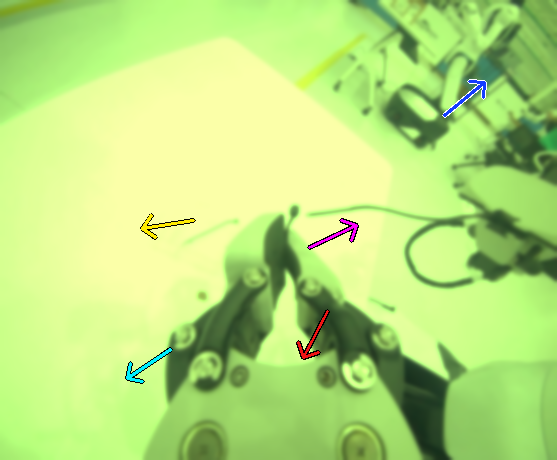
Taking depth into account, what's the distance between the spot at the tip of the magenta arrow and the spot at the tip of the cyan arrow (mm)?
423 millimetres.
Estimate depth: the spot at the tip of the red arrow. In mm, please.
283 millimetres.
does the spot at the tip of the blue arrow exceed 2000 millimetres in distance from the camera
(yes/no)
Yes.
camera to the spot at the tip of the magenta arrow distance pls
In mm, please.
436 millimetres.
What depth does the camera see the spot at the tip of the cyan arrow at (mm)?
199 millimetres.
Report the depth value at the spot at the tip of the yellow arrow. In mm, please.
263 millimetres.
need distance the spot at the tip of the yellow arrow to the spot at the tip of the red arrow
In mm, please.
276 millimetres.
